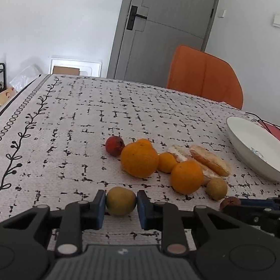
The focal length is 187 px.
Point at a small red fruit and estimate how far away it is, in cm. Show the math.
Pixel: (114, 145)
Edge pixels: (109, 154), (119, 136)
Apparent size = √((119 - 109)² + (154 - 136)²) = 21 px
True size ≈ 2.5 cm
Depth = focal length · true size / apparent size = 187 · 2.5 / 21 = 22.3 cm
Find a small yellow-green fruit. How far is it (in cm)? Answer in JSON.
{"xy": [120, 198], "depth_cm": 14.2}
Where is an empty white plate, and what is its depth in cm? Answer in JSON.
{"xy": [261, 148], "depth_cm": 34.4}
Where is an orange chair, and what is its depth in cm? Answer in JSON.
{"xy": [204, 75], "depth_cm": 79.9}
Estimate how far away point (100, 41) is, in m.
1.419
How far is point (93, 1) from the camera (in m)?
1.183
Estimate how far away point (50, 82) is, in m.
0.390
